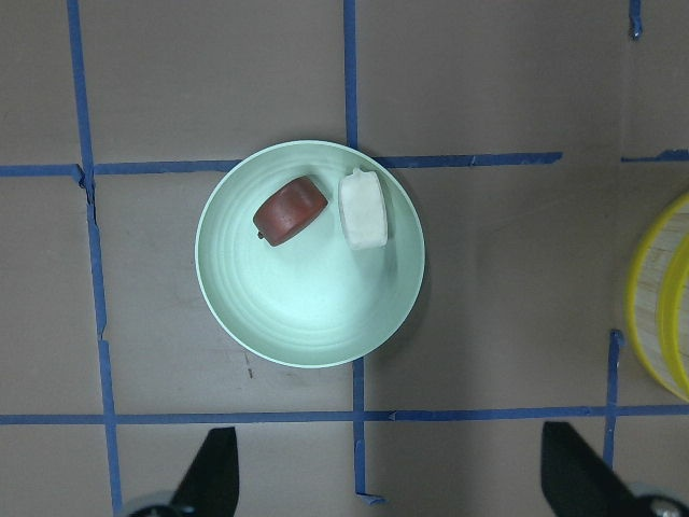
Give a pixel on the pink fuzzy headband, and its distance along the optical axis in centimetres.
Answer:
not in the image
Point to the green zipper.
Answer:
no green zipper in view
